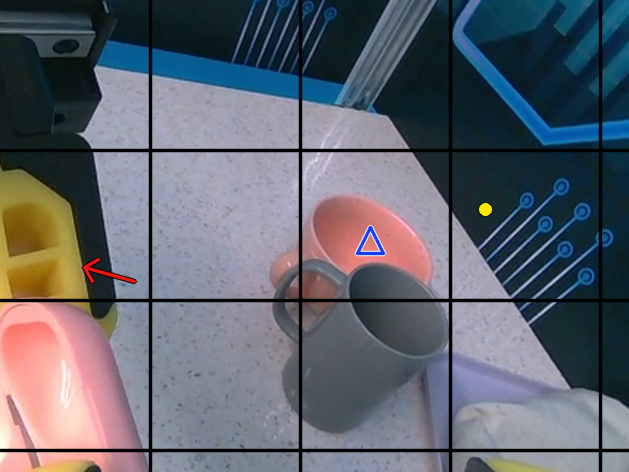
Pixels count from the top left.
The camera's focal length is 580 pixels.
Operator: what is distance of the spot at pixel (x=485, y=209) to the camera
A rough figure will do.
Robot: 28 inches
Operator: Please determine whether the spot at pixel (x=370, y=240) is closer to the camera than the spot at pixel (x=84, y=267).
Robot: no
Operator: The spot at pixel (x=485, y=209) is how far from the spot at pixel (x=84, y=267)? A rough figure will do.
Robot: 26 inches
